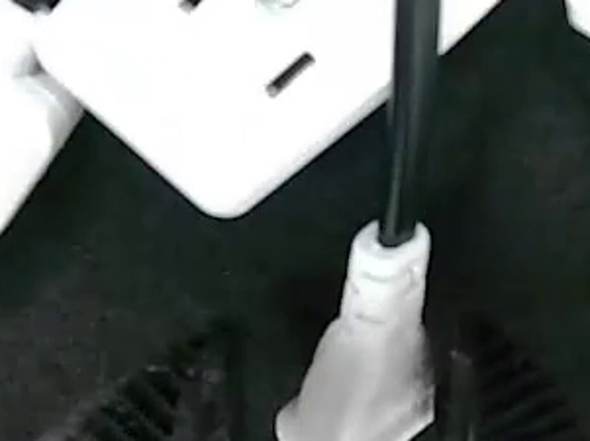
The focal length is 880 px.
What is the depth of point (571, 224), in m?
0.12
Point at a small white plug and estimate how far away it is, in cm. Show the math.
Pixel: (361, 404)
Edges: (323, 335), (433, 383)
Apparent size = √((433 - 323)² + (383 - 335)²) = 120 px
Real size ≈ 1.8 cm
Distance = focal length · real size / apparent size = 880 · 1.8 / 120 = 13.2 cm
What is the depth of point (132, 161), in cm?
12.3
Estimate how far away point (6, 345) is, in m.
0.14
